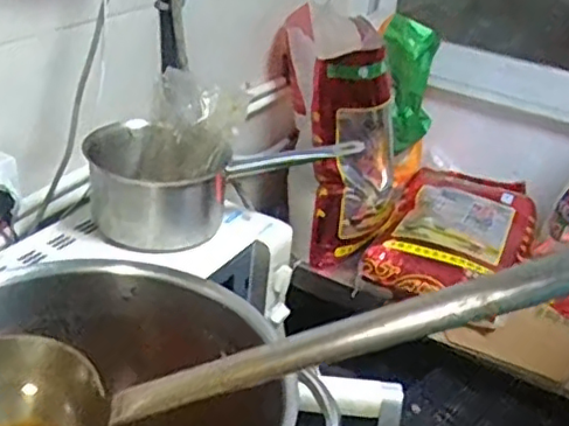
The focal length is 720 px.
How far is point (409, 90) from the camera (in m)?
1.649
